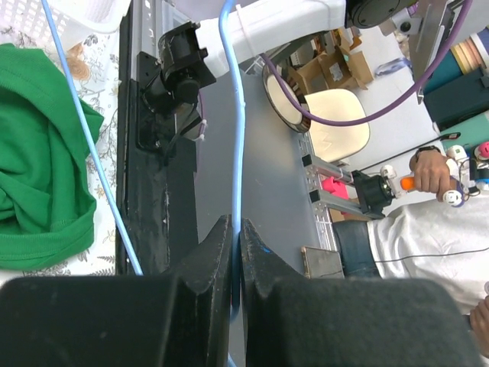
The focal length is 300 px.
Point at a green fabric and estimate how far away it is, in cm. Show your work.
Pixel: (46, 202)
Endpoints: (48, 59), (48, 266)
Apparent span = 266 - 59 = 207 px
Physical span ≈ 22.5 cm
Distance = focal length * physical span / apparent span = 300 * 22.5 / 207 = 32.6 cm
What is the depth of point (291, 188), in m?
0.75
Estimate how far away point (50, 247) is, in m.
0.29
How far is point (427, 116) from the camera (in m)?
2.07
